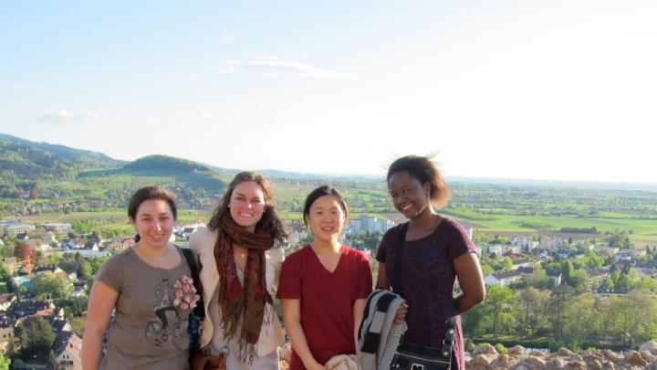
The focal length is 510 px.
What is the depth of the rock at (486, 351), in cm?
533.2
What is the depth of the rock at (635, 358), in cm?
512.1
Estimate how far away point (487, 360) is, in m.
4.914
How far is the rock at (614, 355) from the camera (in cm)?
523.4
